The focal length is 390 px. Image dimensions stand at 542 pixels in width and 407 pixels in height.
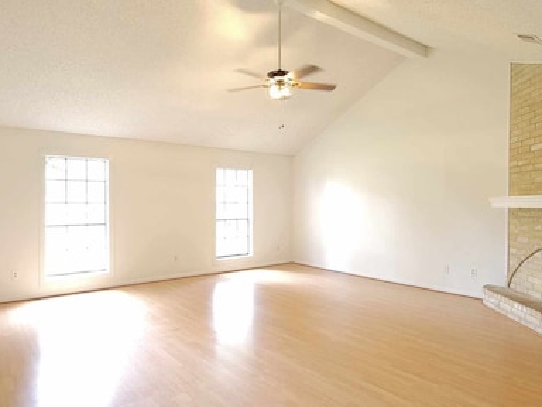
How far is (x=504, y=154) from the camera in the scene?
17.6ft

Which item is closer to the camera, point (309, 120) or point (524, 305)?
point (524, 305)

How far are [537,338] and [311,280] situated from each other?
3.56 m

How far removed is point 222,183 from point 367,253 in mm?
3199

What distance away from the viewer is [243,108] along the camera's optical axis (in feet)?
21.3

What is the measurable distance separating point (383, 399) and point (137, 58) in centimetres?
443

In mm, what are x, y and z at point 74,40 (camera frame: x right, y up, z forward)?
(-2124, 1759, 4156)

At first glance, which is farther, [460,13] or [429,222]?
[429,222]

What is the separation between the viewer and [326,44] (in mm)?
5384

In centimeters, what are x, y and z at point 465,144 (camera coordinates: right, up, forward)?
(290, 88, 583)

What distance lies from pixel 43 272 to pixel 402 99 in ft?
20.6

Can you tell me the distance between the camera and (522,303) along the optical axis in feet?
15.0

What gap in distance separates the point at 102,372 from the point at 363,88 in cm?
587

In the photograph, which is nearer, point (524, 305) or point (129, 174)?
point (524, 305)

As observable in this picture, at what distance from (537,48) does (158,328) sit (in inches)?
191

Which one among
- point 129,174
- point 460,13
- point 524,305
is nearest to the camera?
point 460,13

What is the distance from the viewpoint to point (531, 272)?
4.86 m

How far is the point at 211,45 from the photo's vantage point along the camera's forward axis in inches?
189

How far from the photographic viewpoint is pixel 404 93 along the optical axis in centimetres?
647

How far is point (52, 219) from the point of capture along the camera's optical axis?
5.93 metres

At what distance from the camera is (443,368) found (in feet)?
11.0

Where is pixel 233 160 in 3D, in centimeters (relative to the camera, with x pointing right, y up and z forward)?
(-77, 89, 795)

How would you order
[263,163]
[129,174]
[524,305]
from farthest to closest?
[263,163] > [129,174] > [524,305]
